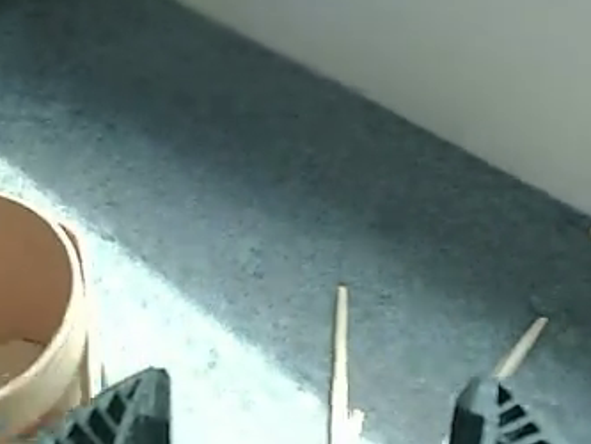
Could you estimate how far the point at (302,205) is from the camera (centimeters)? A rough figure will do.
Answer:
Roughly 47 cm from the viewpoint.
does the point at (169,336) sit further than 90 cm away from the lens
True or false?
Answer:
False.
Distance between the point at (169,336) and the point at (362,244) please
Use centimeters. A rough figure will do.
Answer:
Close to 12 cm.
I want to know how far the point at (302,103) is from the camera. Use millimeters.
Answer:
That's 521 mm.
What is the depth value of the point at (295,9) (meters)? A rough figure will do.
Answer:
Roughly 0.53 m.
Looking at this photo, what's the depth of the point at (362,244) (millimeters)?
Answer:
It's about 450 mm away.
